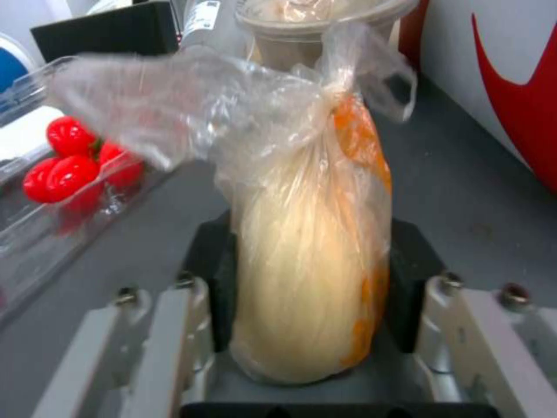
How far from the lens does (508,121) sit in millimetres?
158

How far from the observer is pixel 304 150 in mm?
93

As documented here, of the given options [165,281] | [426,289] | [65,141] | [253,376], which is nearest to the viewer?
[426,289]

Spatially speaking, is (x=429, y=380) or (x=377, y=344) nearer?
(x=429, y=380)

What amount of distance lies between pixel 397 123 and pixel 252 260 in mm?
168

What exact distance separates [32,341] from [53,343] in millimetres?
13

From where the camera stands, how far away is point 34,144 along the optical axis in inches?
9.54

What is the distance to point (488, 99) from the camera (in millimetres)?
175

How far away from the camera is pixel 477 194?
15.1 centimetres

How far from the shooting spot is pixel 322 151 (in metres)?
0.092

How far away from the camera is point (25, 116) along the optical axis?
0.265 m

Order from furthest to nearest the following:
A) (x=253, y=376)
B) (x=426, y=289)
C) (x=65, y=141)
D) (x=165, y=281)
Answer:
(x=65, y=141)
(x=165, y=281)
(x=253, y=376)
(x=426, y=289)

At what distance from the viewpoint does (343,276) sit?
0.286 feet

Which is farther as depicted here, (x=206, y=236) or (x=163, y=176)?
(x=163, y=176)

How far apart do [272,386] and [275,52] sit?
0.557 ft

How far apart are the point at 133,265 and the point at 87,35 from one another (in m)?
0.516

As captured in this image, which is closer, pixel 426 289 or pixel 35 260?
pixel 426 289

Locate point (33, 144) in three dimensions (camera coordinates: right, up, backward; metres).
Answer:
(-0.214, 0.043, -0.242)

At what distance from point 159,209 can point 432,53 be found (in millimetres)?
241

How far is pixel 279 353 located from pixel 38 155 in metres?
0.258

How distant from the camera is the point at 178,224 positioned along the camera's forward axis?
0.591ft

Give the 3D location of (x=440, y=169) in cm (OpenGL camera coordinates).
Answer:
(9.9, 1.8, -17.1)

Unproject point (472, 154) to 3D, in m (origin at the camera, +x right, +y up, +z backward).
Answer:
(0.121, 0.026, -0.175)
